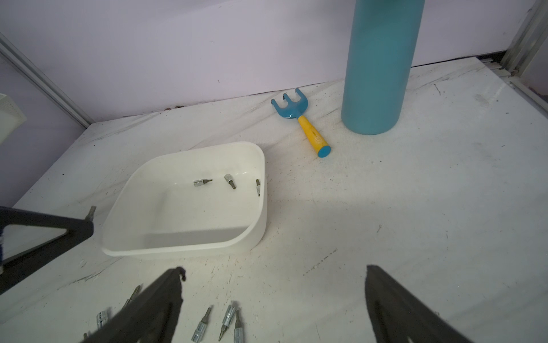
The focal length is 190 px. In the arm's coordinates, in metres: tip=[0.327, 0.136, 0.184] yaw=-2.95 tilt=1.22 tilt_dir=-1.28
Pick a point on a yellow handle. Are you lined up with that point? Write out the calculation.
Yellow handle: at (320, 145)
Going straight down, the gripper lands at: (307, 322)
Error right in the picture ≈ 0.052 m
Error up in the picture ≈ 0.224 m
Picture right, in the arm's axes = (cos(yaw), sin(yaw)) = (cos(-2.95), sin(-2.95)) = (-0.982, -0.190)
Picture up, in the arm's axes = (-sin(yaw), cos(yaw)) = (0.190, -0.982)
Move = error right * picture right + error up * picture up = 0.052 * (-0.982, -0.190) + 0.224 * (0.190, -0.982) = (-0.009, -0.230) m
Goal = tip + move = (0.327, 0.136) + (-0.009, -0.230) = (0.318, -0.094) m
Distance to move = sqrt((-0.009)^2 + (-0.230)^2) = 0.230 m
Lined up (within 0.02 m)? 0.230 >= 0.02, so no
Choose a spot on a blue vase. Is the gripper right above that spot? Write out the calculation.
Blue vase: at (387, 20)
Going straight down, the gripper lands at: (307, 322)
Error right in the picture ≈ 0.143 m
Error up in the picture ≈ 0.251 m
Picture right, in the arm's axes = (cos(yaw), sin(yaw)) = (cos(-2.95), sin(-2.95)) = (-0.982, -0.190)
Picture up, in the arm's axes = (-sin(yaw), cos(yaw)) = (0.190, -0.982)
Move = error right * picture right + error up * picture up = 0.143 * (-0.982, -0.190) + 0.251 * (0.190, -0.982) = (-0.093, -0.274) m
Goal = tip + move = (0.327, 0.136) + (-0.093, -0.274) = (0.234, -0.138) m
Distance to move = sqrt((-0.093)^2 + (-0.274)^2) = 0.289 m
Lined up (within 0.02 m)? 0.289 >= 0.02, so no
